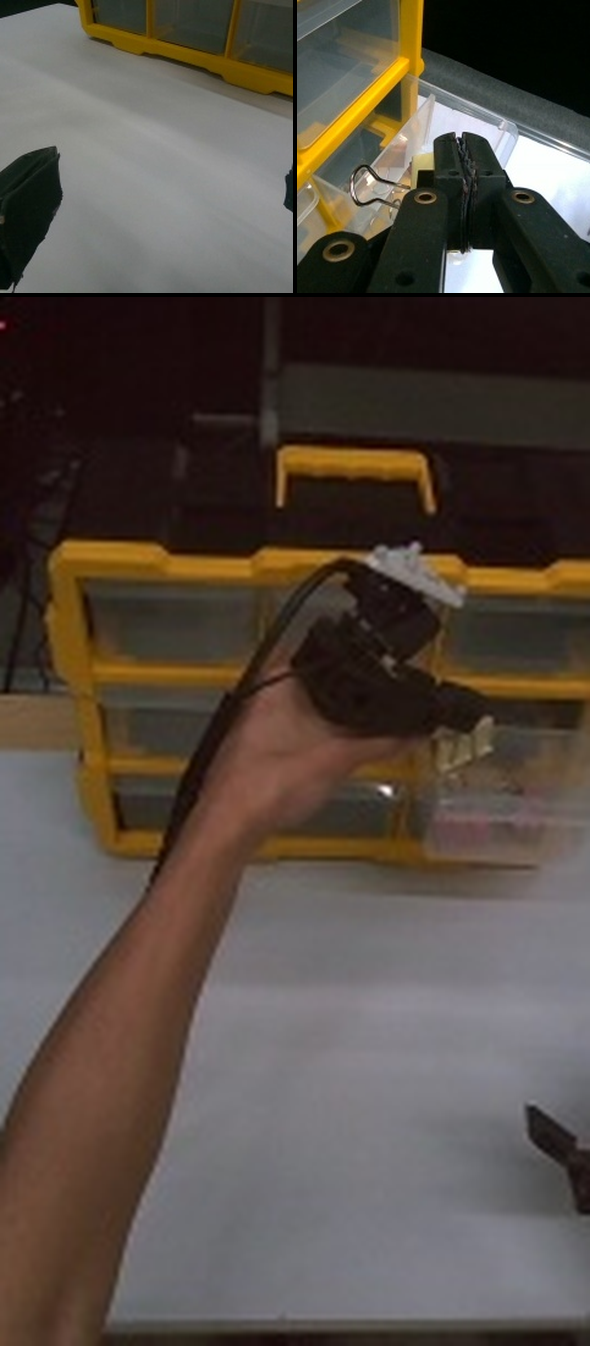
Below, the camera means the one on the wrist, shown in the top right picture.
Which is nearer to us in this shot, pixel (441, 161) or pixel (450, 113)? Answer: pixel (441, 161)
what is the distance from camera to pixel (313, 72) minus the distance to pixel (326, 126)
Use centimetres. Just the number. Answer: -2.5
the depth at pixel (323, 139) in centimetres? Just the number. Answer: 16.1
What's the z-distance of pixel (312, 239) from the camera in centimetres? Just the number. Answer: 20.2
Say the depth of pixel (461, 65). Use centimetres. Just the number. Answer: 140.1
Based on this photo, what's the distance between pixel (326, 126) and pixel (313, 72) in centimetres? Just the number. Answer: 3.7
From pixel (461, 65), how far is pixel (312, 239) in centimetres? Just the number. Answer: 131.4
